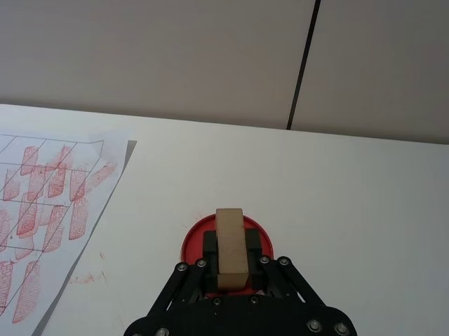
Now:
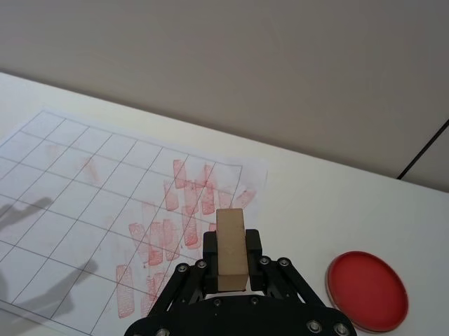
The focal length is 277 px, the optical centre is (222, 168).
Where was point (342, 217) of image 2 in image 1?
[215, 176]
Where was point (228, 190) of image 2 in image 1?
[84, 168]
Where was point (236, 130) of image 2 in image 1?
[104, 107]
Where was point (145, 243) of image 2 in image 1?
out of view
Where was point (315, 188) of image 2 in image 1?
[186, 151]
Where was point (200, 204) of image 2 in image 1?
[46, 187]
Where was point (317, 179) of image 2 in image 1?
[190, 142]
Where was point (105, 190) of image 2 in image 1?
out of view
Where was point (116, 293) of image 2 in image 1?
out of view
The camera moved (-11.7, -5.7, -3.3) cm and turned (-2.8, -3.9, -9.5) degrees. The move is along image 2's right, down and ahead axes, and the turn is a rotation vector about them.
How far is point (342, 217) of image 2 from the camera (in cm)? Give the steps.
Match in image 1: (215, 176)
Lens distortion: small
Without the rotation = (215, 176) rotated by (2.8, 3.9, 9.5) degrees = (234, 163)
Parallax in x = 234 − 342 = -108 px
Pixels from centre = 234 − 222 = 12 px
Depth = (focal length × move right − pixels from centre × move ahead) ÷ parallax = (277 × (-11.7) − 12 × (-3.3)) ÷ (-108) = (-3240.9 − (-39.6)) ÷ (-108) = -3201.3 ÷ (-108) = 29.6 cm
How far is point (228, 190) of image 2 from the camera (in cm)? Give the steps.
Match in image 1: (84, 168)
Lens distortion: small
Without the rotation = (84, 168) rotated by (2.8, 3.9, 9.5) degrees = (109, 134)
Parallax in x = 109 − 228 = -119 px
Pixels from centre = 109 − 222 = -113 px
Depth = (focal length × move right − pixels from centre × move ahead) ÷ parallax = (277 × (-11.7) − (-113) × (-3.3)) ÷ (-119) = (-3240.9 − 372.9) ÷ (-119) = -3613.8 ÷ (-119) = 30.4 cm
